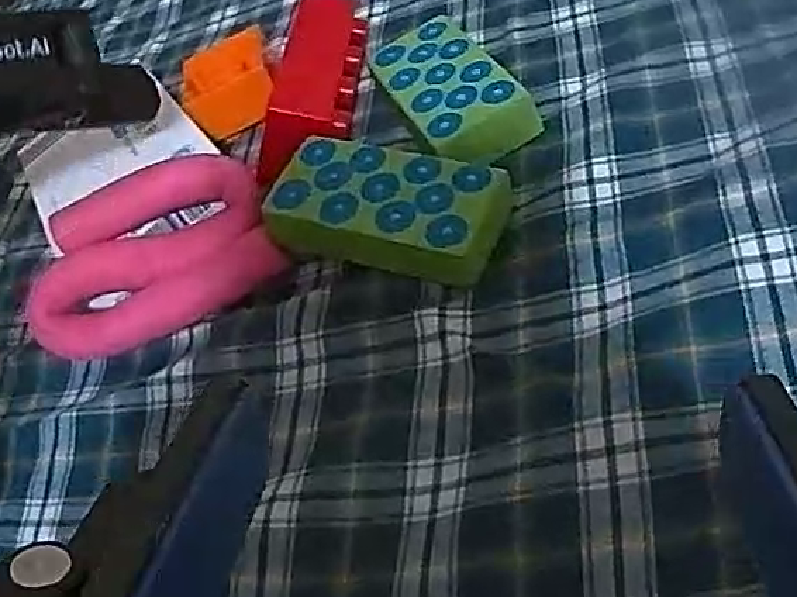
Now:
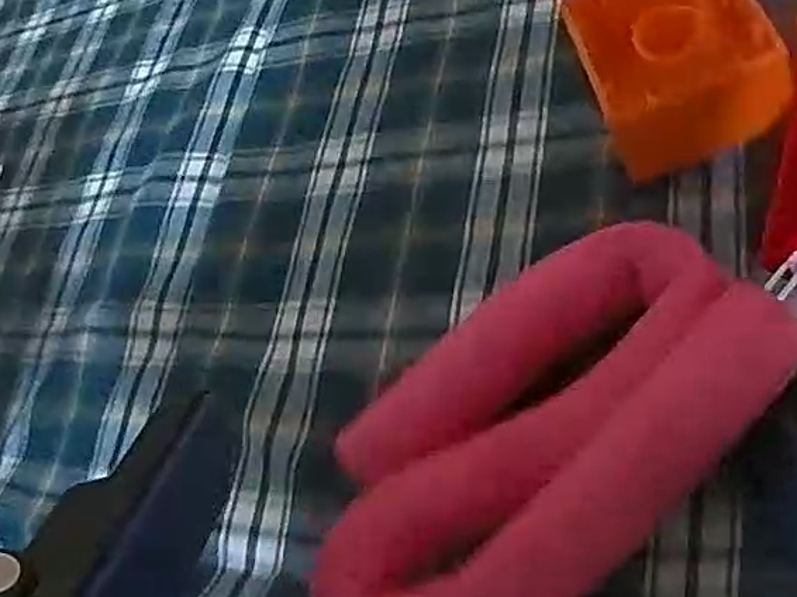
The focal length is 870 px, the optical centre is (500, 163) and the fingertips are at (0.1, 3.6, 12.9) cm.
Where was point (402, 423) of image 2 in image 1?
[81, 231]
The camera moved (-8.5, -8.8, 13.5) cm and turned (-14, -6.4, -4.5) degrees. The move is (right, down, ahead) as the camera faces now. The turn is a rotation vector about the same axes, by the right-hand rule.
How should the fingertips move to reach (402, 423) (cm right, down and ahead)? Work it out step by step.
In image 1: (81, 231)
Lens distortion: large, but it mostly cancels out here
Without the rotation = (81, 231) rotated by (14, 6.4, 4.5) degrees = (194, -10)
Parallax in y = -10 - 423 = -433 px
Pixels from centre = -10 - 163 = -173 px
Depth = (focal length × move down - pixels from centre × move ahead) / parallax = (870 × (-8.8) - (-173) × 13.5) / (-433) = (-7656 - (-2335.5)) / (-433) = -5320.5 / (-433) = 12.3 cm
Right of the camera = (x - centre x) × depth / focal length = (402 - 500) × 12.3 / 870 = -1.4 cm
Down from the camera = (y - centre y) × depth / focal length = (423 - 163) × 12.3 / 870 = 3.7 cm
From the fingertips = (right, down, depth) - fingertips = (-1.4, 3.7, 12.3) - (0.1, 3.6, 12.9) = (-1.5, 0.1, -0.6) cm
Between the fingers? yes
